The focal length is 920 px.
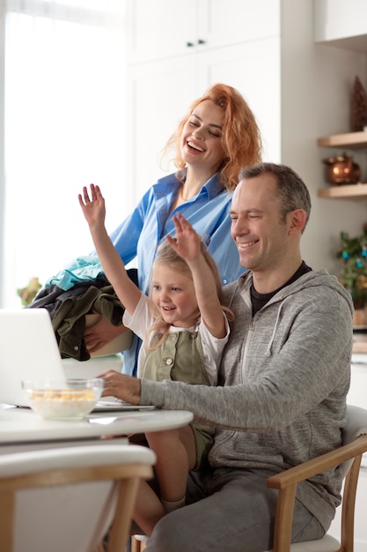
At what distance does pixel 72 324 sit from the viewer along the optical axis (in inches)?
103

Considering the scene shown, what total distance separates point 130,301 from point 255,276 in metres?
0.49

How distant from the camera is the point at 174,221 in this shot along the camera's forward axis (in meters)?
2.09

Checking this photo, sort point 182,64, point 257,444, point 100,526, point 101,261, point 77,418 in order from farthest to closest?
1. point 182,64
2. point 101,261
3. point 257,444
4. point 77,418
5. point 100,526

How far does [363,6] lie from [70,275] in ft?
7.04

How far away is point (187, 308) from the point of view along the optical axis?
2.31 metres

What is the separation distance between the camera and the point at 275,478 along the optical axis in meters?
1.85

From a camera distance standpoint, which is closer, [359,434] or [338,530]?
[359,434]

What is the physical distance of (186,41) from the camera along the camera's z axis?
14.8 ft

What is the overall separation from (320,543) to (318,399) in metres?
0.35

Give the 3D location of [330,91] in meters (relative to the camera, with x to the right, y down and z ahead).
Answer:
(0.70, -0.88, 4.36)

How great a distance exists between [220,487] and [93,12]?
3301 millimetres

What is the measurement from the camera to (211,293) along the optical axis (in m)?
2.20

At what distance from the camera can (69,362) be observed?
277cm

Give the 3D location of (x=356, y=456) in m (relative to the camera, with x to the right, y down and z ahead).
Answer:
(0.40, 0.42, 2.13)

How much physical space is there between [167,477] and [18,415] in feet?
1.28

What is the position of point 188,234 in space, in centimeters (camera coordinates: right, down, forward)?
(1, -10, 209)

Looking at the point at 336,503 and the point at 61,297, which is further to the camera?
the point at 61,297

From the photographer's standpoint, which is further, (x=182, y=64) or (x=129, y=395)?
(x=182, y=64)

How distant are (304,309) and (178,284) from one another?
1.31 ft

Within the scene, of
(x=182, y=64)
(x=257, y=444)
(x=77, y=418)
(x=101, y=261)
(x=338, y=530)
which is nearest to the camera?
(x=77, y=418)

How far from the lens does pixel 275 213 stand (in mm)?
2172

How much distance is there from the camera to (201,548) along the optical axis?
188 centimetres
